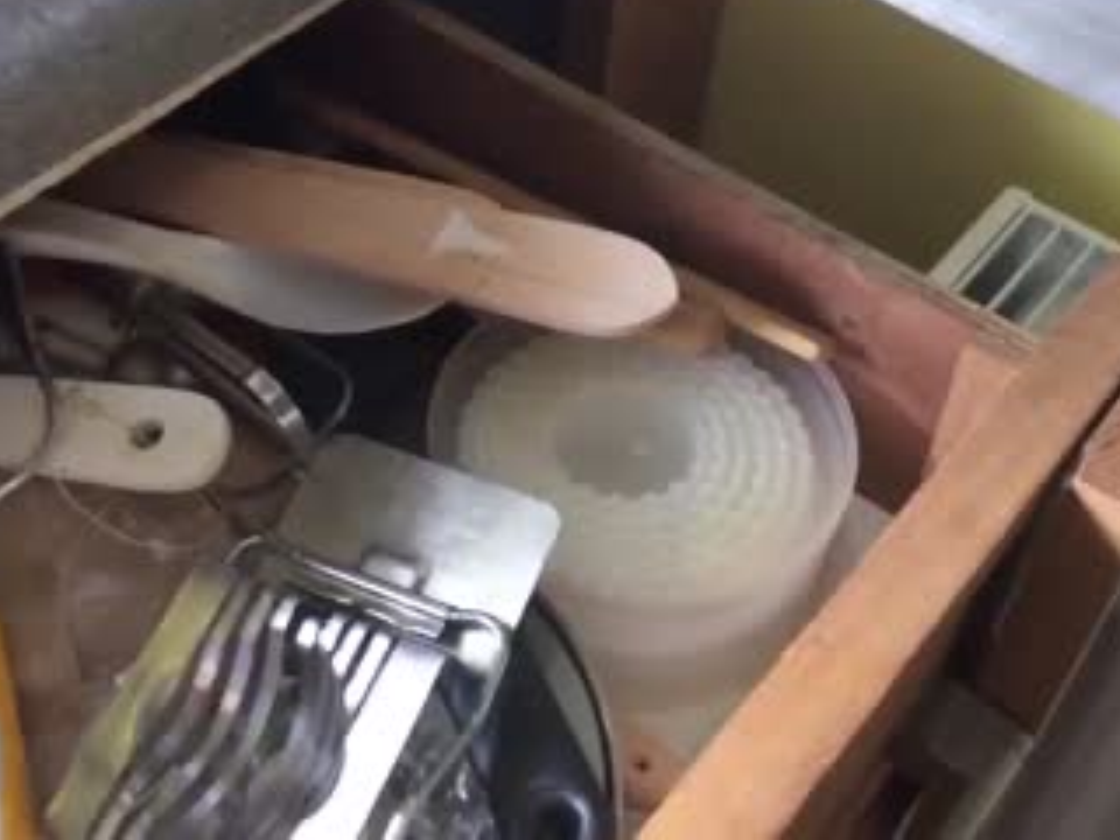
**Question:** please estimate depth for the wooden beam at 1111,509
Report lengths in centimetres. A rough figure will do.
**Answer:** 73 cm

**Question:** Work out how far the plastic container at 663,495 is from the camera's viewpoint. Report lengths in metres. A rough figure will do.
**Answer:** 0.80 m

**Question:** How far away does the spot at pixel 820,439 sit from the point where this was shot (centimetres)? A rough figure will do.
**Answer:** 81 cm

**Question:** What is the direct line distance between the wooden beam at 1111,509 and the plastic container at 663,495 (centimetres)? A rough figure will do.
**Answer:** 13 cm

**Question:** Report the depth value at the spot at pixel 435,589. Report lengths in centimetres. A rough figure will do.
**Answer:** 75 cm

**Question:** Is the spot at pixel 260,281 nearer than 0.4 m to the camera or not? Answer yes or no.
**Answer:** no

